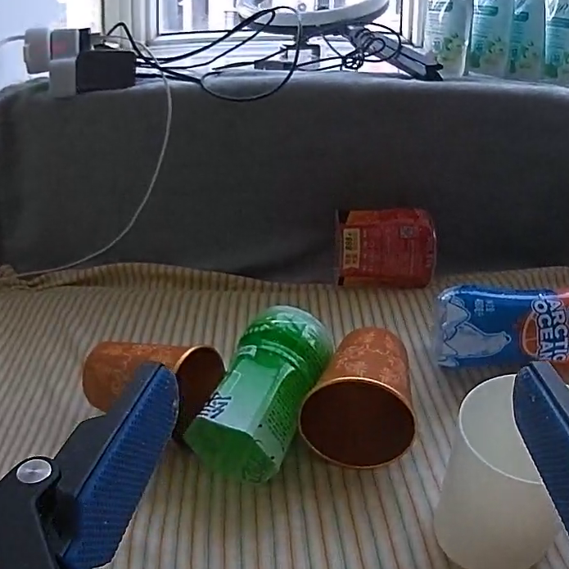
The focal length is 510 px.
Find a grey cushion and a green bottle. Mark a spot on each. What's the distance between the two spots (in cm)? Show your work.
Grey cushion: pixel (526, 173), depth ≈ 54.3 cm
Green bottle: pixel (243, 431), depth ≈ 25.8 cm
Difference in the image plane ≈ 31.3 cm
Depth difference = 54.3 - 25.8 = 28.5 cm
Straight-line distance = √(difference in the image plane² + depth difference²) = √(31.3² + 28.5²) = 42.3 cm
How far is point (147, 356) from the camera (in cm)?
29.6
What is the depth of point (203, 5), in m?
1.15
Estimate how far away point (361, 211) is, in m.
0.50
